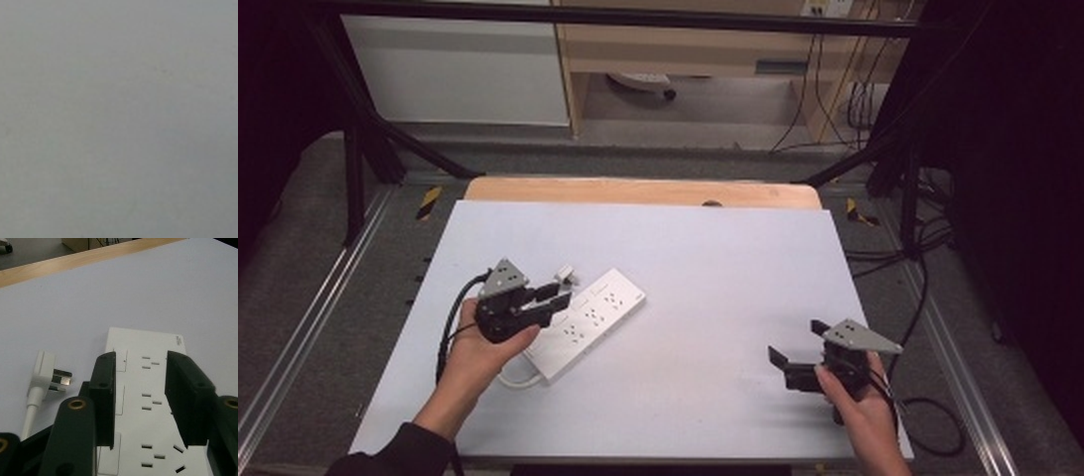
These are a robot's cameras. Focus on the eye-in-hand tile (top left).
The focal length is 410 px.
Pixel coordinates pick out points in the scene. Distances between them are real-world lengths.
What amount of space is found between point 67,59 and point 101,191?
99 mm

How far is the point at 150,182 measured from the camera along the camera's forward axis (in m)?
0.174

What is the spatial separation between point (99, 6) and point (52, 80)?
0.267 ft

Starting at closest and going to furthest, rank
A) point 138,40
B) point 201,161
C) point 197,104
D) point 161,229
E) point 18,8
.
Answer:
1. point 161,229
2. point 201,161
3. point 197,104
4. point 138,40
5. point 18,8

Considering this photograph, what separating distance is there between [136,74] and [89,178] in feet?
0.243

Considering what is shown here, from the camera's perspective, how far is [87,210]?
6.56 inches

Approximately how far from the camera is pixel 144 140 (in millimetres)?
192

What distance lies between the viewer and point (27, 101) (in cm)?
22.0

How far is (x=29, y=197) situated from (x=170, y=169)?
62 millimetres

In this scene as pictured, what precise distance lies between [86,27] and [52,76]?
2.06 inches

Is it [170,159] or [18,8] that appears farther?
[18,8]

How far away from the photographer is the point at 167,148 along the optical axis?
0.612ft

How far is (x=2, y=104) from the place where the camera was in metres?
0.220

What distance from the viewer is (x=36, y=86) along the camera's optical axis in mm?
229

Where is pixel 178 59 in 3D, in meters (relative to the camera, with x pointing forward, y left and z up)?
(0.234, -0.034, 0.034)

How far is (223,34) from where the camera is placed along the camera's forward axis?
0.812 ft

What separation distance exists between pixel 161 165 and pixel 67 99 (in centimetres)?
6.7

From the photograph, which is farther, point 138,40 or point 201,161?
point 138,40

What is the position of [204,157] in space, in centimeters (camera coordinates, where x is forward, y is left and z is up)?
(18.1, -3.8, -1.7)

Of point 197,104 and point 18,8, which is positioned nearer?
point 197,104

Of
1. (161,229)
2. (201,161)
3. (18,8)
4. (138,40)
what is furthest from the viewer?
(18,8)

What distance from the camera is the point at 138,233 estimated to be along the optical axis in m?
0.157

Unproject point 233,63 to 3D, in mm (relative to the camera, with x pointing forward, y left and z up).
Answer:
(228, -64, 31)
